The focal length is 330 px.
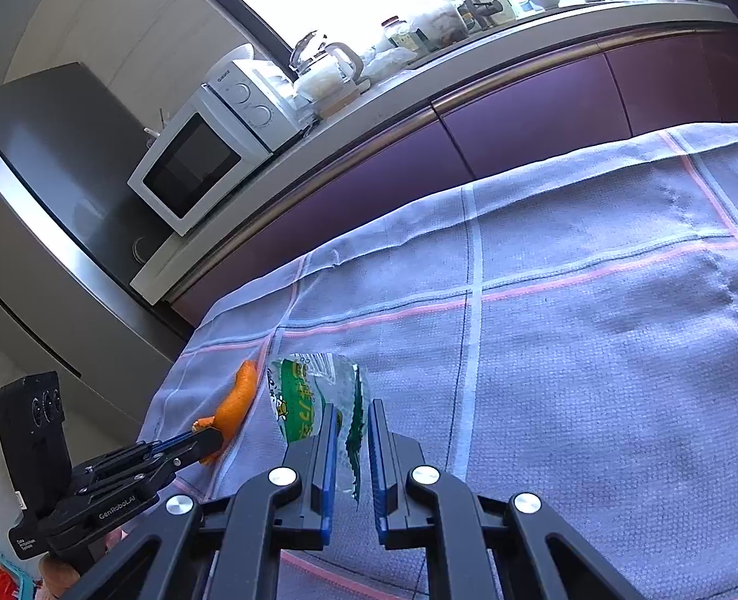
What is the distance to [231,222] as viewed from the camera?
1.883 feet

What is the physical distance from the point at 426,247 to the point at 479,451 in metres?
0.147

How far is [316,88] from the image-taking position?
2.203 ft

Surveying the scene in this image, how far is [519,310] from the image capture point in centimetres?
15.1

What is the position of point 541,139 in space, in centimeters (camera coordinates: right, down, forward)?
(28.4, -26.8, 44.8)

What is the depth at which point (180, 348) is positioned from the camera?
2.452 feet

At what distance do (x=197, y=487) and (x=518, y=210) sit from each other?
0.299 metres

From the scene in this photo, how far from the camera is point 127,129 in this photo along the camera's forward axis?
0.823m

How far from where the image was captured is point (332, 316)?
243 millimetres

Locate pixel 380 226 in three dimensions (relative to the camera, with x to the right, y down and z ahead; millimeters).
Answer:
(10, -61, 273)

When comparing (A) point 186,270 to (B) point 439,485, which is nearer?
(B) point 439,485

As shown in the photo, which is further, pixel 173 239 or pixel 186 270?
pixel 173 239

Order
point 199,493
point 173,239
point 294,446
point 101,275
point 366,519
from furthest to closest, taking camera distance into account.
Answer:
point 173,239, point 101,275, point 199,493, point 366,519, point 294,446

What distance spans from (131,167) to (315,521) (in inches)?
45.39

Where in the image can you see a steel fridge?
(22,227)

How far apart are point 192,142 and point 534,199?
75.8 centimetres

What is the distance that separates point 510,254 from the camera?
0.591 ft

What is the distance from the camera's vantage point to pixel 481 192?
218 mm
